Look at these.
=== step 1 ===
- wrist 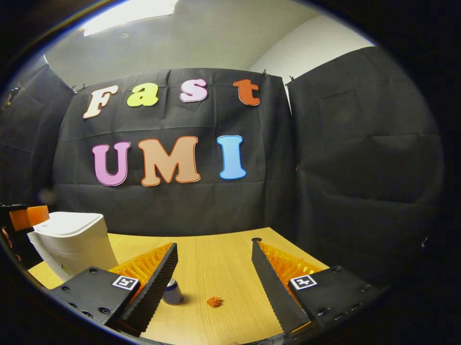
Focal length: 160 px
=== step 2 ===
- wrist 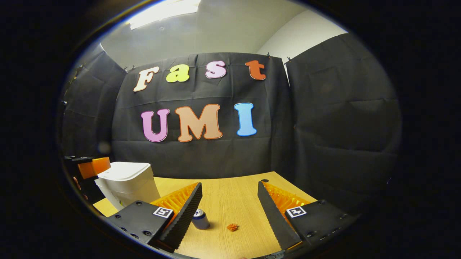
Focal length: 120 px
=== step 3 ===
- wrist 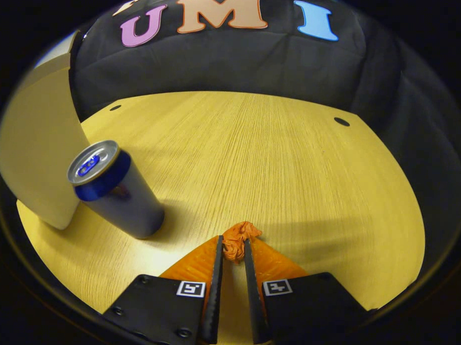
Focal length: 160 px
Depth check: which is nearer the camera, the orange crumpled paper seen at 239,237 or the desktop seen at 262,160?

The orange crumpled paper.

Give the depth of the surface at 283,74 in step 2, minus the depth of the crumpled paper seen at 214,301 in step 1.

81.6 cm.

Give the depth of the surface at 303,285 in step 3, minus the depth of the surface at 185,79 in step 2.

-97.4 cm.

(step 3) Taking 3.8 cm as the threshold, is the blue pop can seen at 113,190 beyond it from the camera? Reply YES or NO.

YES.

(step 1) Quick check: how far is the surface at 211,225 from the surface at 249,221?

28.6 cm.

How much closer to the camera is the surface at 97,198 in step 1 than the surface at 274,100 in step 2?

30.1 cm.

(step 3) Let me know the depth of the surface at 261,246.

11.7 cm.

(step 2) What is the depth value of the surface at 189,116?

103.0 cm.

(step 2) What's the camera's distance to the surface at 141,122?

95.0 cm.

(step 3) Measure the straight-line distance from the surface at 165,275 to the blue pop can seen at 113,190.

7.1 cm.

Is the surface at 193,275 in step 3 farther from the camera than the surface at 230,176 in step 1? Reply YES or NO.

NO.

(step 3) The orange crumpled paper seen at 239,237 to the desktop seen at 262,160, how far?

14.6 cm.

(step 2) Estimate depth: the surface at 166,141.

102.4 cm.

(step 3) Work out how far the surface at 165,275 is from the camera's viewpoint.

7.2 cm.

